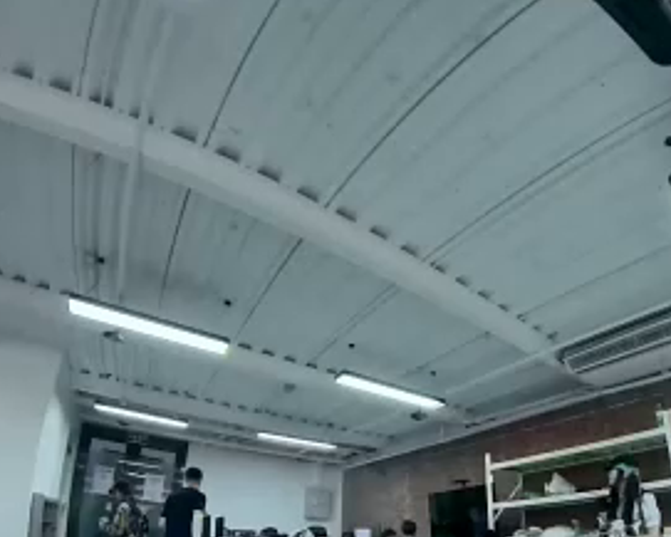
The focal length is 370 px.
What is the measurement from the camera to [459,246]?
2427mm

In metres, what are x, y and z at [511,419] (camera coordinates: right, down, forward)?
(2.104, 1.796, 3.989)

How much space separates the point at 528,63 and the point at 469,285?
161.5cm

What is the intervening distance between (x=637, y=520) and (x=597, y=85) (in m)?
2.416

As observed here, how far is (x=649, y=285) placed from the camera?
87.60 inches

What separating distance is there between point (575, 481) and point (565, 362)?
1331 mm

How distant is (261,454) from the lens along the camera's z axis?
5.467 metres

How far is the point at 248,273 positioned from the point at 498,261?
180.3 cm

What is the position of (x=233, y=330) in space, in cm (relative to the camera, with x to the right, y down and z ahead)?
(-97.0, 54.5, 372.8)

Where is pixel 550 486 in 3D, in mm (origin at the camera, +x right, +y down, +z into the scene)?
(1968, 2009, 2706)

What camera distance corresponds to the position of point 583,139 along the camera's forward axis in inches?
65.29

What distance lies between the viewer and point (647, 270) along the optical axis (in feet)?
6.973

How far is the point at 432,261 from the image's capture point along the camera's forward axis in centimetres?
258.1

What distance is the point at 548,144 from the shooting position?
174.5 centimetres

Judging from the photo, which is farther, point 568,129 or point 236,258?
point 236,258

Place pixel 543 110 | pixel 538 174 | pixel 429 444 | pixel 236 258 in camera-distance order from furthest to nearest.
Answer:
pixel 429 444, pixel 236 258, pixel 538 174, pixel 543 110

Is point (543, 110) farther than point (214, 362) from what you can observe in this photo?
No

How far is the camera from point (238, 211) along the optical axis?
99.34 inches

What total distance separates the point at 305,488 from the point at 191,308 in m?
3.470

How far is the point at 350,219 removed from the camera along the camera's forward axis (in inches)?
95.98

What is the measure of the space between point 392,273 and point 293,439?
374.8 centimetres

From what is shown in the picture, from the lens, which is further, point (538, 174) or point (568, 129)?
point (538, 174)

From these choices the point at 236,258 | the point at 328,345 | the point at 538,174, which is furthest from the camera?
the point at 328,345
